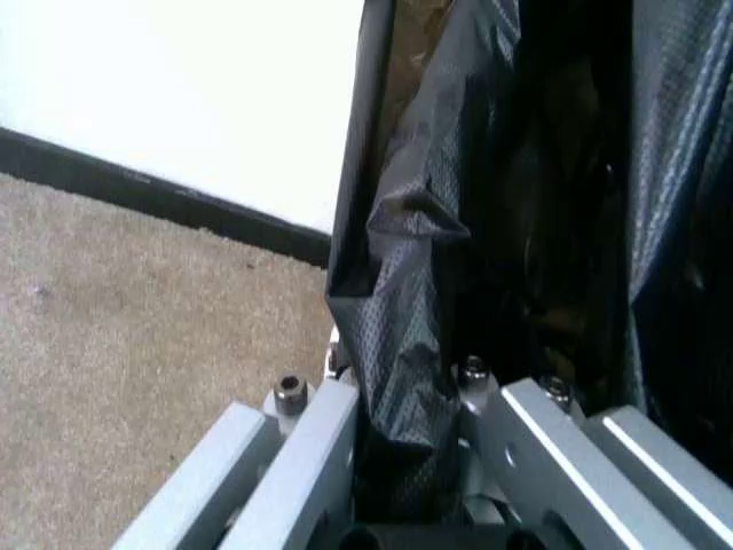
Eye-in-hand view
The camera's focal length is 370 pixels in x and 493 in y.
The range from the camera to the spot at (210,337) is 46.8 centimetres.
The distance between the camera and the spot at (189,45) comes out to 39.1 centimetres.
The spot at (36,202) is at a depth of 47.8 centimetres.
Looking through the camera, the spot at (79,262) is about 45.9 centimetres away.
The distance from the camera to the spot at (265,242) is 54.9 centimetres.
